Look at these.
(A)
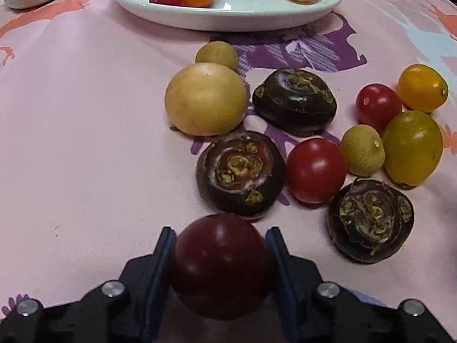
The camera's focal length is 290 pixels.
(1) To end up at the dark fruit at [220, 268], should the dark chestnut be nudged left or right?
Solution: left
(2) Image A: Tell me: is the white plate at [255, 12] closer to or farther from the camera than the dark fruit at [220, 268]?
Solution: farther
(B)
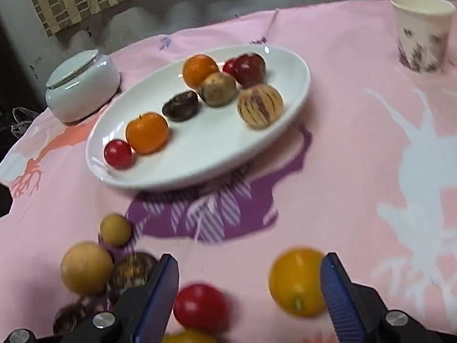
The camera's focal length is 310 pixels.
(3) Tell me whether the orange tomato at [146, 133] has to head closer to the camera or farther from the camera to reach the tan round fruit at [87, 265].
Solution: closer
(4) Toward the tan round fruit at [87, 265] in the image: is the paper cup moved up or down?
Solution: down
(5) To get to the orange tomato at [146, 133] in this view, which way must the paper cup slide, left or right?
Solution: left
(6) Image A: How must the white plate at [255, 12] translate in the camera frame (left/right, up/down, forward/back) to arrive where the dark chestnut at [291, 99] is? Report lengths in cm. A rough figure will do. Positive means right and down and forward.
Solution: (1, 7, -4)
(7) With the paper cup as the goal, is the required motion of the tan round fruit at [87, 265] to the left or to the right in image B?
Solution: right
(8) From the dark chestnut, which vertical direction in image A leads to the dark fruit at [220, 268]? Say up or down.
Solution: down
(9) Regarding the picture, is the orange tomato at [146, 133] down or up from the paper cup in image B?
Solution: down
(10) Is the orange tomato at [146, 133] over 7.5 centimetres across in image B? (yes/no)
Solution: no
